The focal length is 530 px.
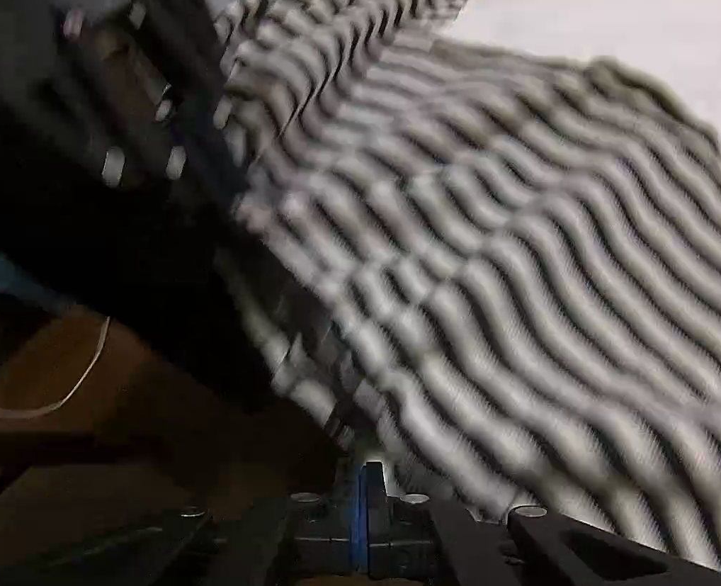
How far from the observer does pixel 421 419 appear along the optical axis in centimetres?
18.1

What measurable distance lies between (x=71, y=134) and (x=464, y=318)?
0.15m

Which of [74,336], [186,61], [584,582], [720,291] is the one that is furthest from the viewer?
[74,336]

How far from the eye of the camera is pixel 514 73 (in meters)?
0.23

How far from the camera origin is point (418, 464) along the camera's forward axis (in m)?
0.18

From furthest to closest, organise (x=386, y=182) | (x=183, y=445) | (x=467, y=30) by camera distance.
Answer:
(x=183, y=445)
(x=467, y=30)
(x=386, y=182)

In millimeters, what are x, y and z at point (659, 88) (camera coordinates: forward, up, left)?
(206, 98, -137)

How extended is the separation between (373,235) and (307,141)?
0.07 meters

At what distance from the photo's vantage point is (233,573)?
6.5 cm

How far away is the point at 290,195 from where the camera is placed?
0.25 metres

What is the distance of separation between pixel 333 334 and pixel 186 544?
0.450 ft

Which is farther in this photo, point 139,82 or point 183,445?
point 183,445

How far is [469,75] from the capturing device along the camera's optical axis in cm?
24.5

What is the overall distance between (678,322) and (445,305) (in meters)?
0.09

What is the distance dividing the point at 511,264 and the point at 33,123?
0.17m

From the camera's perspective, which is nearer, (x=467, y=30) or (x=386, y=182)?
(x=386, y=182)

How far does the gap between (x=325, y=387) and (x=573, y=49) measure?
0.673 ft

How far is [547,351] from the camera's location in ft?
0.59

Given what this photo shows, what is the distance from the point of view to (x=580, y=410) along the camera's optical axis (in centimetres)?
16.6

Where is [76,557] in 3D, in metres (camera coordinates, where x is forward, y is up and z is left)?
(0.064, -0.038, 0.043)

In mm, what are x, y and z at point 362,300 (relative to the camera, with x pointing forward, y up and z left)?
(211, -3, -1)

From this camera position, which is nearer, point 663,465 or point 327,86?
point 663,465

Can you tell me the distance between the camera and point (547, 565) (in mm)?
68
